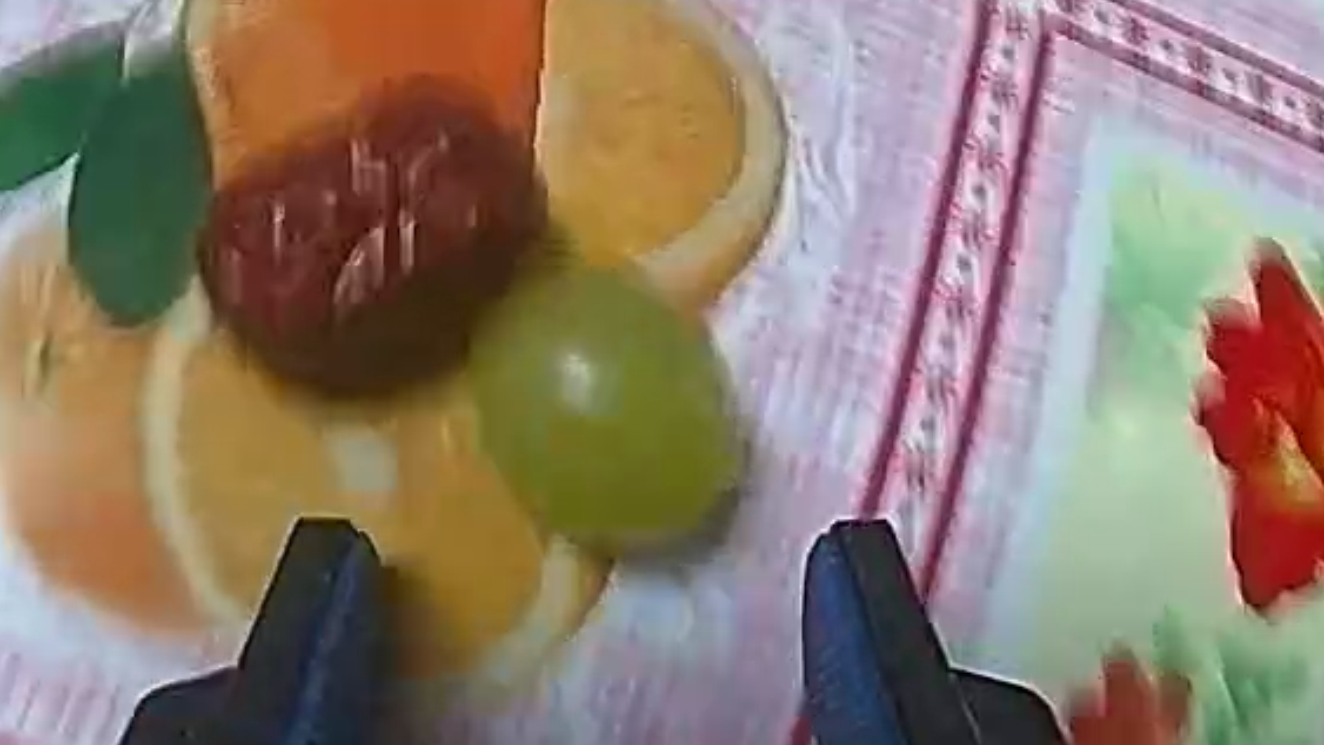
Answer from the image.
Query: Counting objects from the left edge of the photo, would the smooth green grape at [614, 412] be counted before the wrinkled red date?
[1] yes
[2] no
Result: 2
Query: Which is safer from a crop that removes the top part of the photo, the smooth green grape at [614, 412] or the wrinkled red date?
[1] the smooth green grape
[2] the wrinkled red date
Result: 1
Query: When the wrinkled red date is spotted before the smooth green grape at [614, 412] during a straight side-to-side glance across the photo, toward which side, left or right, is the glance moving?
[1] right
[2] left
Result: 1
